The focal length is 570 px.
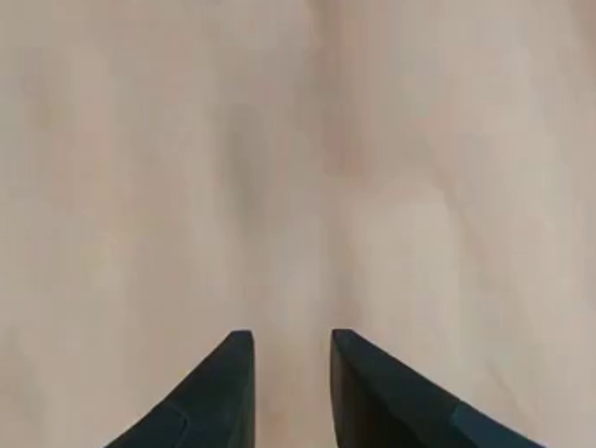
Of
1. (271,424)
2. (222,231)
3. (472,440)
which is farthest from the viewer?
(222,231)

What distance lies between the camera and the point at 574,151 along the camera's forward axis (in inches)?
10.06

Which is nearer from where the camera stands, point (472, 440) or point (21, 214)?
point (472, 440)

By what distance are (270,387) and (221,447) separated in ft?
0.562

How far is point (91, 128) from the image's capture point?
26.3cm

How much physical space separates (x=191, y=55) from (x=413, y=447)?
0.241 metres

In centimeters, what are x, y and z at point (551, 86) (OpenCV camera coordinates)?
(11.1, -6.0, 26.5)

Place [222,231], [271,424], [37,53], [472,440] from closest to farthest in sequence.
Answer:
[472,440], [271,424], [222,231], [37,53]

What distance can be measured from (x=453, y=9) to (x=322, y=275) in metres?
0.141

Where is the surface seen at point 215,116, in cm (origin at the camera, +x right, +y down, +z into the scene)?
(-3.9, -5.0, 26.4)

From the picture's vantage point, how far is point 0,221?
25.1 cm

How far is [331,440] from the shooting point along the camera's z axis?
0.222 m

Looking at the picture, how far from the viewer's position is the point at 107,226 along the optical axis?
0.249 metres

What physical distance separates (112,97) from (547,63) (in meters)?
0.200

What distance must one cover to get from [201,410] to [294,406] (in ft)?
0.539

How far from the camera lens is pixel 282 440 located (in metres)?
0.222

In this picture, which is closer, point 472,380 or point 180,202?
point 472,380

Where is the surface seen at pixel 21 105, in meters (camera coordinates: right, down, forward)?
(-0.135, -0.058, 0.268)

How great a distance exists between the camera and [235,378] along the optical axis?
81 mm

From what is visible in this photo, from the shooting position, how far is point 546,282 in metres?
0.239

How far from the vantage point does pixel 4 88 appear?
0.271 m

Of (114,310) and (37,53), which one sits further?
(37,53)

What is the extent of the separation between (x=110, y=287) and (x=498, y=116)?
0.612ft
